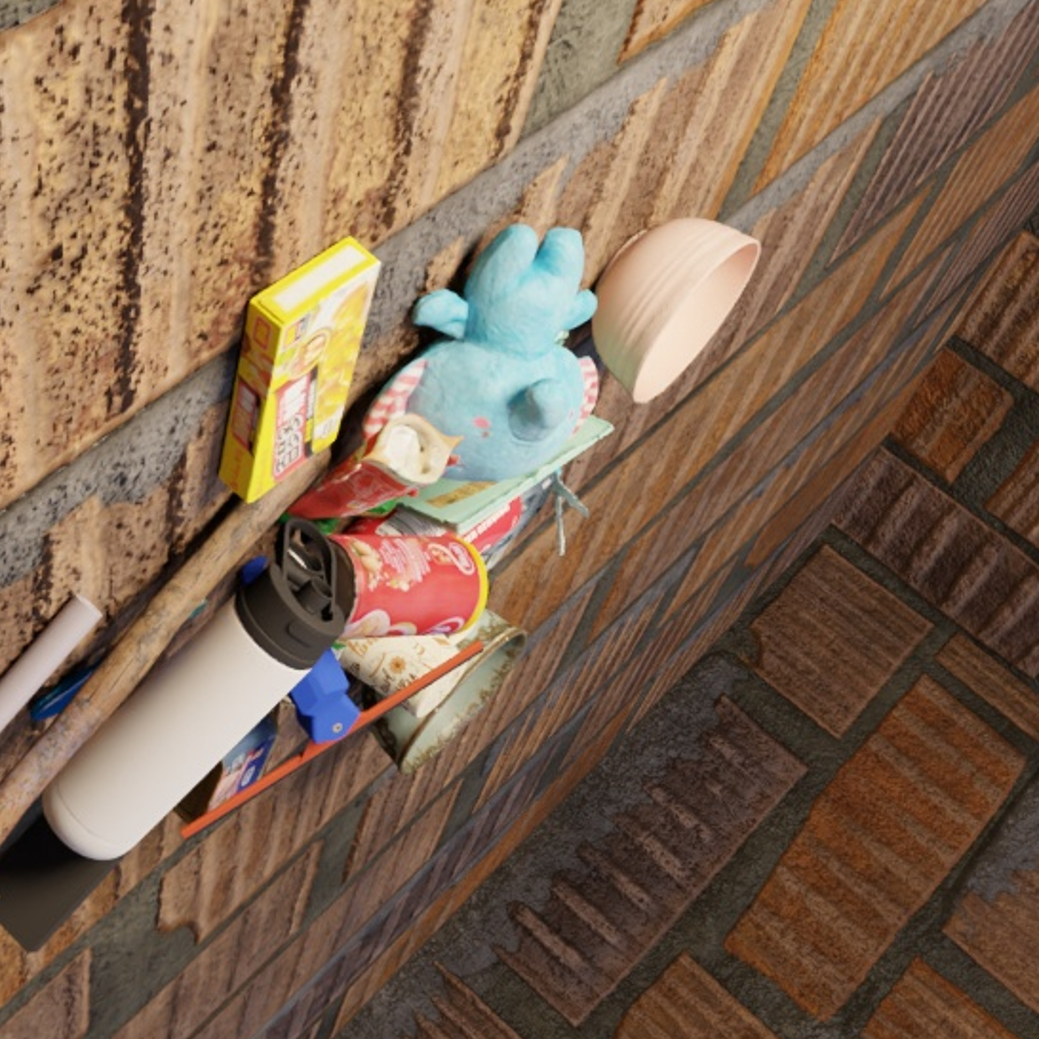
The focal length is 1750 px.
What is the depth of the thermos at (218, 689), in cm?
107.2
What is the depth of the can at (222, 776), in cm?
125.2
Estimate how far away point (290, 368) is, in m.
0.929
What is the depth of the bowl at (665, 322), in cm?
131.4
